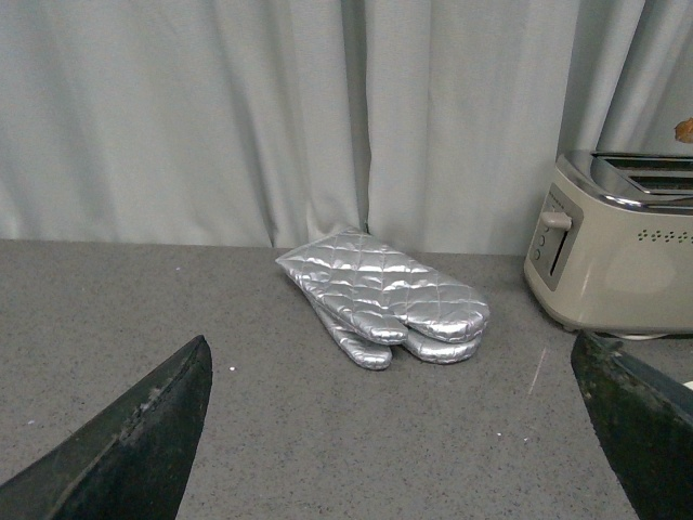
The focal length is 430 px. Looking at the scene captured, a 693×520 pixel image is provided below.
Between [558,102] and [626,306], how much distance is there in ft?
0.889

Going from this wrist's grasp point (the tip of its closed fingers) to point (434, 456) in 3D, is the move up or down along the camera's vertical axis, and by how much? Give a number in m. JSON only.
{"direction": "down", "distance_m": 0.153}

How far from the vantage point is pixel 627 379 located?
0.264ft

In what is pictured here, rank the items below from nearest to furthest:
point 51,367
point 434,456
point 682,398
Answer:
point 682,398
point 434,456
point 51,367

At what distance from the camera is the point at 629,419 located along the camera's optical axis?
81 mm

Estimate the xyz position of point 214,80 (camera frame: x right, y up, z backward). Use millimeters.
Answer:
(-168, 238, -552)

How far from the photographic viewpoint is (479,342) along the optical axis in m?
0.496

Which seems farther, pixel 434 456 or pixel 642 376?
pixel 434 456

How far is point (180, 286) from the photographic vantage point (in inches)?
23.52

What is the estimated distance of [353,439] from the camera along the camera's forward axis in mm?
402

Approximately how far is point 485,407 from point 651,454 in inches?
15.27

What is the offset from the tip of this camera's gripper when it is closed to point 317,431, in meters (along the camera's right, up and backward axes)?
(-0.037, -0.138, -0.306)

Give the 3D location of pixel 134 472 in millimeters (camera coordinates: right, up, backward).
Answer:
(-34, -33, -69)

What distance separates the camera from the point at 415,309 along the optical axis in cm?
50.9

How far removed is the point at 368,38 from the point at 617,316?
0.444 m

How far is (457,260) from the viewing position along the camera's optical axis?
0.680 metres

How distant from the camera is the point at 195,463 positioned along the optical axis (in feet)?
1.233

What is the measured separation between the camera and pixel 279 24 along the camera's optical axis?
524mm

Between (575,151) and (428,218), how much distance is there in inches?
8.62

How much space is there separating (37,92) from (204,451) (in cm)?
52.2

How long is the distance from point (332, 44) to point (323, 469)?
465 mm

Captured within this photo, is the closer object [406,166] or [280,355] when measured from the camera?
[280,355]

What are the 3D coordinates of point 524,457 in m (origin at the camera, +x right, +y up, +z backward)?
(0.162, -0.174, -0.389)

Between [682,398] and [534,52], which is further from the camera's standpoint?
[534,52]

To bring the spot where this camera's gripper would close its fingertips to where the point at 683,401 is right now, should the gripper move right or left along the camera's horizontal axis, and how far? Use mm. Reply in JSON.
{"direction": "right", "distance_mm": 47}

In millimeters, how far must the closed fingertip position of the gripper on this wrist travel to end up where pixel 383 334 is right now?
363

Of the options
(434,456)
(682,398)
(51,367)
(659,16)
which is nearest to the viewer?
(682,398)
